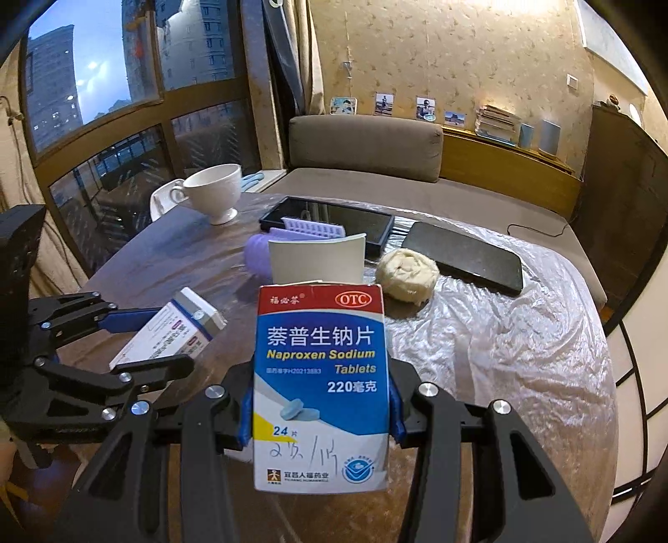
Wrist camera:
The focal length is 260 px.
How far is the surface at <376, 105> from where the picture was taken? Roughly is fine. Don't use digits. one thousand three hundred forty-three millimetres
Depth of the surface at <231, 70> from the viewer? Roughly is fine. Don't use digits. one thousand ninety-nine millimetres
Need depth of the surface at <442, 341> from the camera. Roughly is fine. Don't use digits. one hundred eighty-one millimetres
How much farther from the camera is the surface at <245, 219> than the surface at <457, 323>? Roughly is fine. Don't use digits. one hundred forty-nine millimetres
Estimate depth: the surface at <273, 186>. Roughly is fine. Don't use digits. one thousand three hundred seventy-three millimetres
